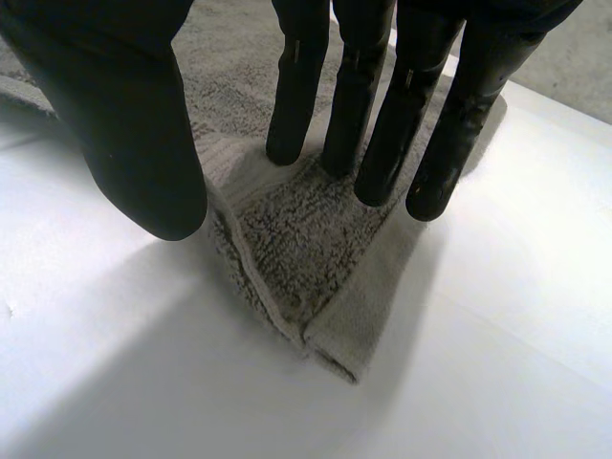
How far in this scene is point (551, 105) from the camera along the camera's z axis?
520mm

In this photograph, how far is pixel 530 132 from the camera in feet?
1.375

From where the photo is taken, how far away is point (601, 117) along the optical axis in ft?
1.735

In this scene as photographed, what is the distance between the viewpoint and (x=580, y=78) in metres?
0.522

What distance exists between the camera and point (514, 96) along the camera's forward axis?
0.507m

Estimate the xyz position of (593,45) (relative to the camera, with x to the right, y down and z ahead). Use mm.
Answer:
(389, -242, 499)

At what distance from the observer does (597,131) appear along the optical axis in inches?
19.38

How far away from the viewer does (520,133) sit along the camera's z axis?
16.11 inches

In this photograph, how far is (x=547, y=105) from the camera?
1.691ft

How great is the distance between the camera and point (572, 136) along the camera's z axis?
1.459 ft
